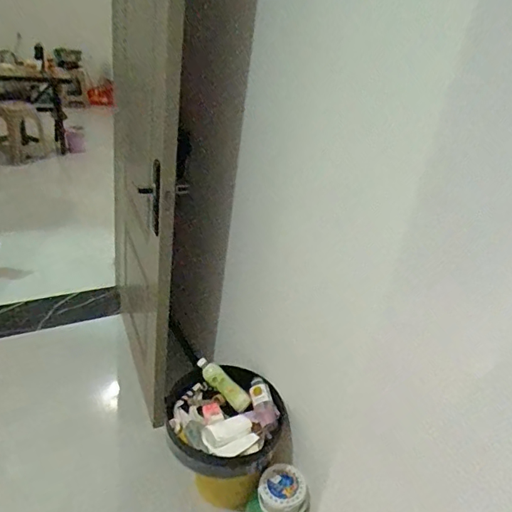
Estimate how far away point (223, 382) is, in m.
1.344
